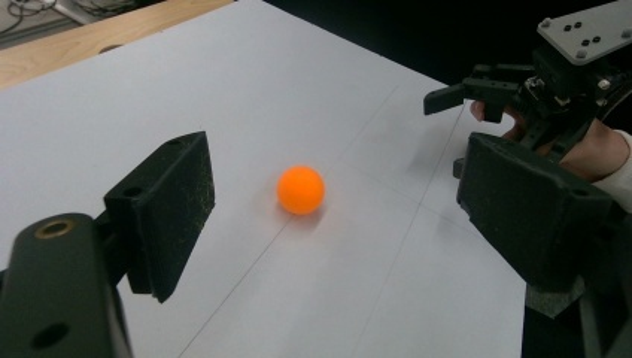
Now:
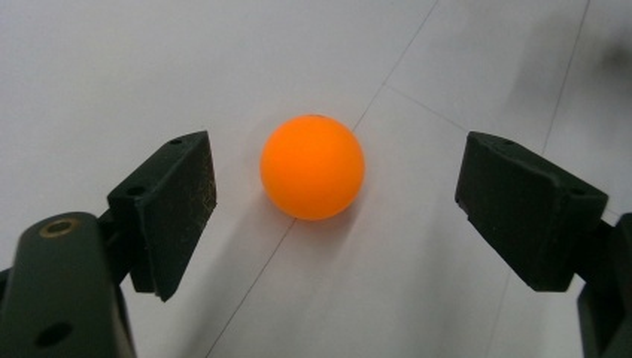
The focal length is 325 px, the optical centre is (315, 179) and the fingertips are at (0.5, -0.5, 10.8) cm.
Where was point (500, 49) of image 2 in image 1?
[404, 144]
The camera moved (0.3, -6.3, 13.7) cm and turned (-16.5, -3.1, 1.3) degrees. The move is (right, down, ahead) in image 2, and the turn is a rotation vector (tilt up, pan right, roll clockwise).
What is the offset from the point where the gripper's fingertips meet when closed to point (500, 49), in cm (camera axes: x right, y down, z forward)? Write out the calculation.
In image 1: (404, 144)
Lens distortion: small
Without the rotation = (404, 144) rotated by (16.5, 3.1, -1.3) degrees = (429, 39)
Shift in x = 429 - 500 = -71 px
Pixels from centre = 429 - 315 = 114 px
Depth = (focal length * move right - pixels from centre * move ahead) / shift = (325 * 0.3 - 114 * 13.7) / (-71) = (97.5 - 1561.8) / (-71) = -1464.3 / (-71) = 20.6 cm
Right of the camera = (x - centre x) * depth / focal length = (500 - 315) * 20.6 / 325 = 11.7 cm
Down from the camera = (y - centre y) * depth / focal length = (49 - 179) * 20.6 / 325 = -8.2 cm
Offset = (right, down, depth) - fingertips = (11.7, -8.2, 20.6) - (0.5, -0.5, 10.8) = (11.2, -7.7, 9.8) cm
Between the fingers? no
